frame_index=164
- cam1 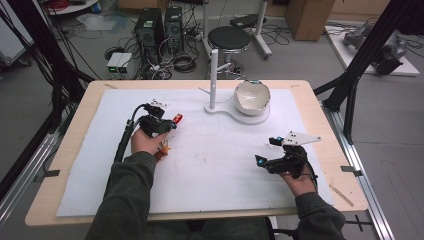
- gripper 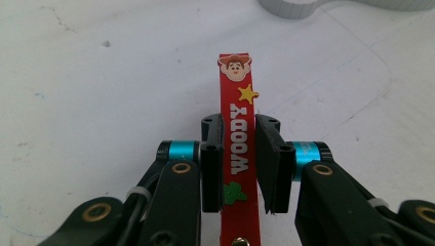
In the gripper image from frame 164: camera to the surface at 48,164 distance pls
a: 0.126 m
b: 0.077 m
a
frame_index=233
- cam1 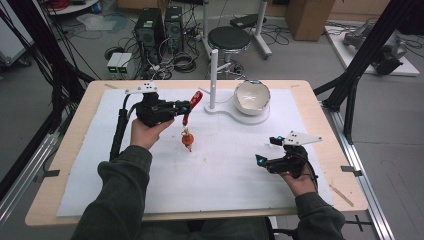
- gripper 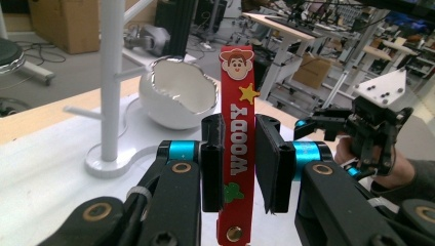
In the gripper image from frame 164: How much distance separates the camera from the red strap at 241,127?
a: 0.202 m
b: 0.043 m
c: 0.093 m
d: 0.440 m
c
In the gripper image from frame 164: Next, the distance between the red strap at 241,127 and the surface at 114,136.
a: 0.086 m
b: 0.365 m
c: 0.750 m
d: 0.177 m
a
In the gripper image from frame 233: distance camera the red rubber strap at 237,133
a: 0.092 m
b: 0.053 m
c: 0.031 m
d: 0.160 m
a
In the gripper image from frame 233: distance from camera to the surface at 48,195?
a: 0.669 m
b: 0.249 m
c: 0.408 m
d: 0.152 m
b
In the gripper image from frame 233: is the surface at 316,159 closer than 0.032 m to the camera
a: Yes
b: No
b
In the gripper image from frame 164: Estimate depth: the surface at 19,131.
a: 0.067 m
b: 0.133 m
b
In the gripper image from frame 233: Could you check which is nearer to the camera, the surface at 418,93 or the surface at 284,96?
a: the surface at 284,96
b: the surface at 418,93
a
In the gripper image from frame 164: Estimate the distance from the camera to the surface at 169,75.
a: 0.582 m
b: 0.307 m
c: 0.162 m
c
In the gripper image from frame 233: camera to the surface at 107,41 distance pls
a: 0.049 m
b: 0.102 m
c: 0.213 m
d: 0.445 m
c
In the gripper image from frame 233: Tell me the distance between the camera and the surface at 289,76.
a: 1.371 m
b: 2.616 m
b
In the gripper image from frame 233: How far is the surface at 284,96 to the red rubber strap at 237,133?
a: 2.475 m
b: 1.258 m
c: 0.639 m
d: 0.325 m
a
